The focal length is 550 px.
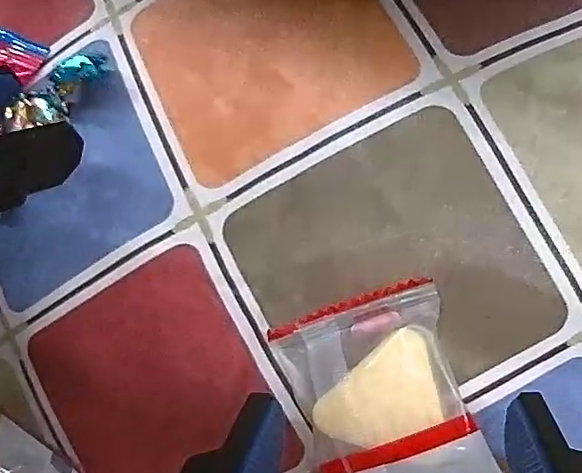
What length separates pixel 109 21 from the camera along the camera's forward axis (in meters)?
0.16

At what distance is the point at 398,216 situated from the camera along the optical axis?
13.6cm

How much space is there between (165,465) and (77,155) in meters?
0.09

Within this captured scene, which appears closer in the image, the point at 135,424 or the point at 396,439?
the point at 396,439

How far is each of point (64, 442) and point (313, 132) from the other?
11.8 cm

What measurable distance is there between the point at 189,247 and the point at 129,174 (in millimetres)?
29

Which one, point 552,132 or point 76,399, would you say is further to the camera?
point 76,399

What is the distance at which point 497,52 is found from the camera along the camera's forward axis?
0.441 ft

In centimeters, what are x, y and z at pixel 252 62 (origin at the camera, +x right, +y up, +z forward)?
(-1.2, 4.9, 14.9)

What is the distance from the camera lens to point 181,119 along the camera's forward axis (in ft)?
0.50

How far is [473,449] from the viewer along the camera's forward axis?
0.365 ft

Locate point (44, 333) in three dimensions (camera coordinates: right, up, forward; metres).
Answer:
(-0.077, -0.029, 0.155)

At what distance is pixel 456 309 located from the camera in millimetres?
130

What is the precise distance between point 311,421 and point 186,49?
0.11 meters

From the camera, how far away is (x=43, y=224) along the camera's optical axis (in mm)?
159

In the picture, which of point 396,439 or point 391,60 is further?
point 391,60

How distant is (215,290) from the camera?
0.14m

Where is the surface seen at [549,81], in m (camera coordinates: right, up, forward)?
(0.067, 0.042, 0.130)

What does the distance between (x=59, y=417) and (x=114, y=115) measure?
92mm

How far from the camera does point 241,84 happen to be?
5.87 inches

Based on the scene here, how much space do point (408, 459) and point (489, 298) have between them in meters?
0.04
